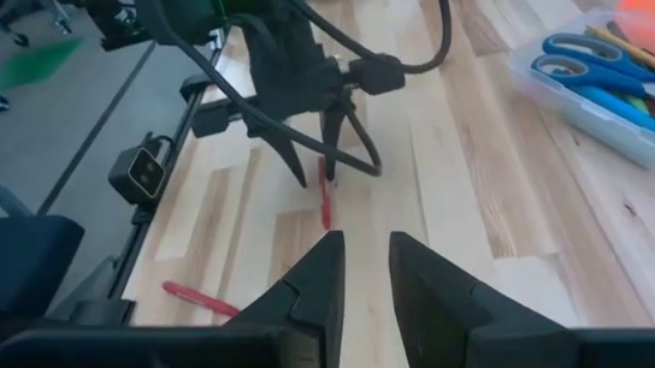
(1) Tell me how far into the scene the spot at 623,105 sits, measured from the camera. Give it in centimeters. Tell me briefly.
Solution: 31.5 cm from the camera.
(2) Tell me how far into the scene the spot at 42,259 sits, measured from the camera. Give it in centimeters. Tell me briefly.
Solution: 101.7 cm from the camera.
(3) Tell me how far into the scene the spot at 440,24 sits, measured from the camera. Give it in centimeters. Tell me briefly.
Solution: 51.8 cm from the camera.
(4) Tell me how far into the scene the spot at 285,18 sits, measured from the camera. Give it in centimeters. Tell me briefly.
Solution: 29.2 cm from the camera.
